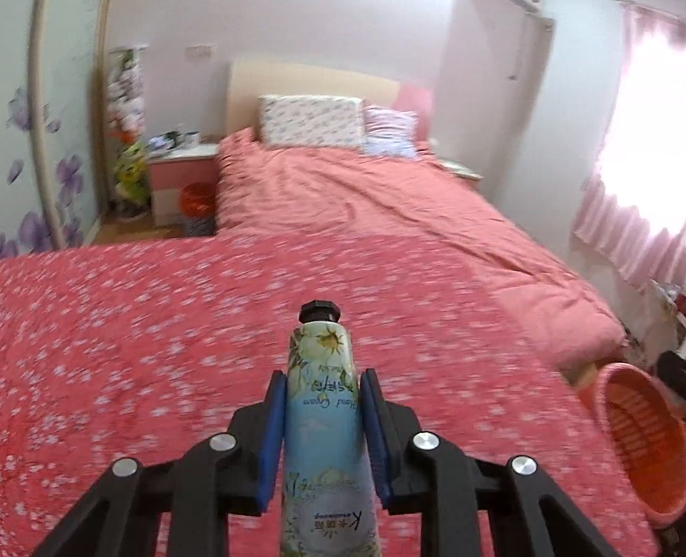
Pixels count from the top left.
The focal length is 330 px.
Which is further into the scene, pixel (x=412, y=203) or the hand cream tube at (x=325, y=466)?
pixel (x=412, y=203)
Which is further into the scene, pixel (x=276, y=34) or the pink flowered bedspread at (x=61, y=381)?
pixel (x=276, y=34)
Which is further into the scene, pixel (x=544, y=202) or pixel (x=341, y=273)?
pixel (x=544, y=202)
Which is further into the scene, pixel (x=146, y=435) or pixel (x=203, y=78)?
pixel (x=203, y=78)
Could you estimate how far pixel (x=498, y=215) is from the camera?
around 1.58 m
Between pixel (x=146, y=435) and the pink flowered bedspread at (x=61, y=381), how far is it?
around 0.10 m
